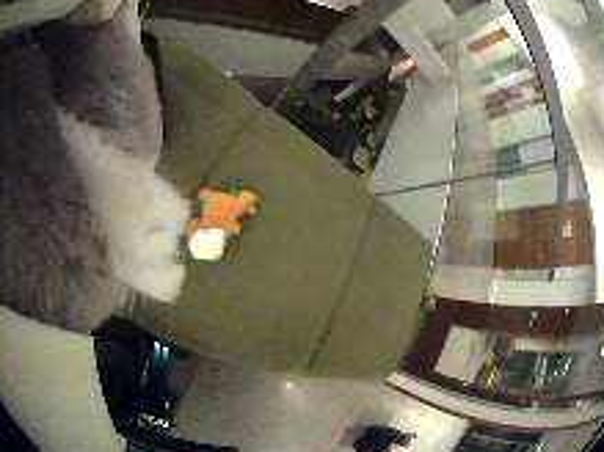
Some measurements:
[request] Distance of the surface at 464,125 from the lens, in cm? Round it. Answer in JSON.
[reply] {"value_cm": 254}
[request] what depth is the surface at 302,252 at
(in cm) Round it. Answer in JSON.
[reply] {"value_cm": 65}
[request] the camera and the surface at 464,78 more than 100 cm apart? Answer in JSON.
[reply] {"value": true}
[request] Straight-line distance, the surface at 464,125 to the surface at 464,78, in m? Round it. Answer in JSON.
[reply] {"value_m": 1.94}
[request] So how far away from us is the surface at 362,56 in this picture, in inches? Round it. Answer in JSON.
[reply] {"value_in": 170}
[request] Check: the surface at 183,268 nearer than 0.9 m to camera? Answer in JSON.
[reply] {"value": true}
